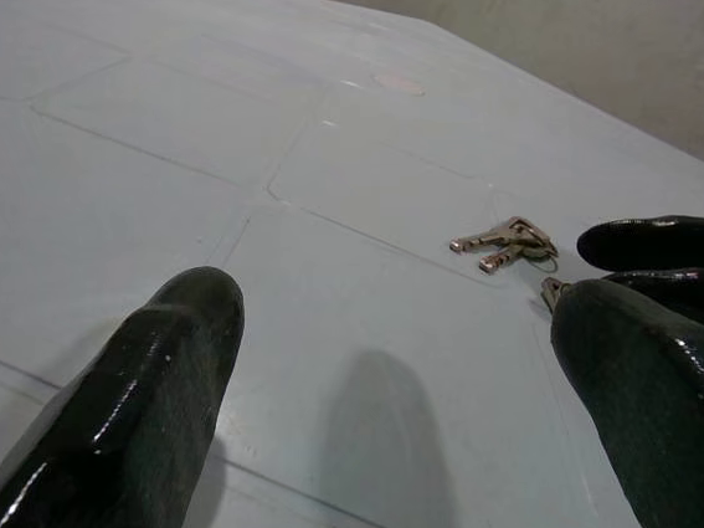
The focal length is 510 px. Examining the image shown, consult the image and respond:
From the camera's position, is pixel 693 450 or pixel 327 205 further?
pixel 327 205

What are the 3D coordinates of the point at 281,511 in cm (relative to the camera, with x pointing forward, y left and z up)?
(10.2, 1.4, -4.9)

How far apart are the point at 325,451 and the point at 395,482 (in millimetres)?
17

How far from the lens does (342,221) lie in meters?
0.194

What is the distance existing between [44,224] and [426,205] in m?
0.146

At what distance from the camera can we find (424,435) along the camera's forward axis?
12.6 cm

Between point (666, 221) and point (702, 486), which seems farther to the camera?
point (666, 221)

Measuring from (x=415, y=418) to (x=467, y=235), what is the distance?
0.347ft

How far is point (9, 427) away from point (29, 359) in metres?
0.018

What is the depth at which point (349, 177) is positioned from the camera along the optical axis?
0.744 ft

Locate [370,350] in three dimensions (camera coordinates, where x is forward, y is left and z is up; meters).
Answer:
(0.144, -0.006, -0.024)

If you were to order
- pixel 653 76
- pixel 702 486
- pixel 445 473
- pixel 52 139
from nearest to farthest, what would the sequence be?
pixel 702 486 → pixel 445 473 → pixel 52 139 → pixel 653 76

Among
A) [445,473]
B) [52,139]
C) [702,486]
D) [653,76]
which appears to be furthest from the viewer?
[653,76]

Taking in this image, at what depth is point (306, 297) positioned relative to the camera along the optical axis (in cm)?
15.4

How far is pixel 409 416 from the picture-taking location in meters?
0.130

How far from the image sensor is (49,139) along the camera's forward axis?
0.602ft

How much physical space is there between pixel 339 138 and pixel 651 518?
0.219 metres

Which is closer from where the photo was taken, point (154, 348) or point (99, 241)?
point (154, 348)

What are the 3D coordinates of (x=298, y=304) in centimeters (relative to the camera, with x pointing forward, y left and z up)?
(15.1, 1.5, -1.2)

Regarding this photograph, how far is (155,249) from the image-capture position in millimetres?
153

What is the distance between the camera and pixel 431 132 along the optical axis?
31.0 centimetres

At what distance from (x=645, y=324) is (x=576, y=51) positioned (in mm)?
943

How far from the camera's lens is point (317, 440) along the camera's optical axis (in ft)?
0.385
